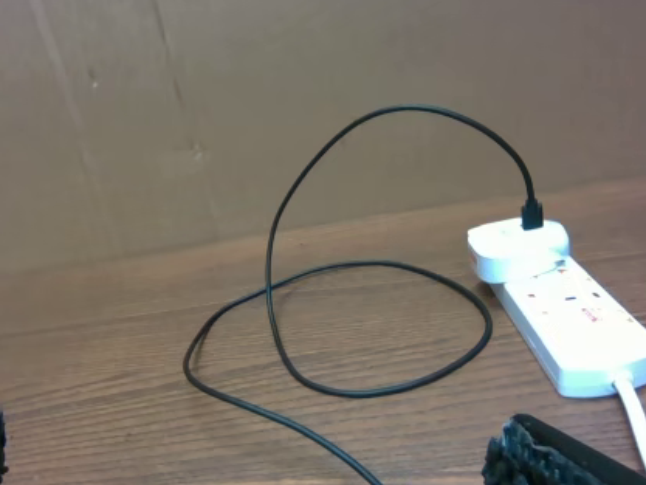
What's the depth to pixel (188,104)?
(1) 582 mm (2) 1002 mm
(1)

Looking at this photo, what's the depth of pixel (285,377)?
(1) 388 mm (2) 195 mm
(1)

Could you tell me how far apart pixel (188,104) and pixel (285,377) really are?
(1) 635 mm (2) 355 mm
(2)

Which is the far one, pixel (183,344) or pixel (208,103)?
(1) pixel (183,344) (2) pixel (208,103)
(2)

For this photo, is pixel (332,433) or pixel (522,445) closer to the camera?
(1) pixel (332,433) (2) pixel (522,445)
(2)

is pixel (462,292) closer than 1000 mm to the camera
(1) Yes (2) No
(1)

